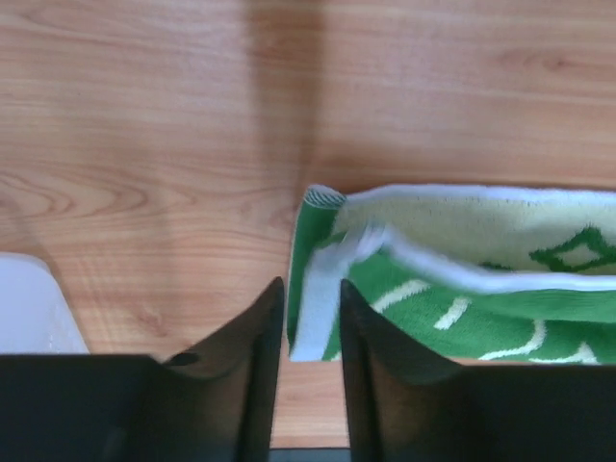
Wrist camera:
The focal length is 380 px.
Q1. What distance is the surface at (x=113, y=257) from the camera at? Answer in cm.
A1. 17.0 centimetres

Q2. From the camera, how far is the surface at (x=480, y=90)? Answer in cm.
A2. 11.5 centimetres

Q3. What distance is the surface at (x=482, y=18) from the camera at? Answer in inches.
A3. 3.9 inches

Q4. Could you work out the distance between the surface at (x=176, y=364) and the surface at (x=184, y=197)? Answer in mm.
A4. 91 millimetres

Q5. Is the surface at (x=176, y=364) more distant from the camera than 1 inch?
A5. yes

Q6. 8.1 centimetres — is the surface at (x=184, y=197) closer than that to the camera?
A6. no

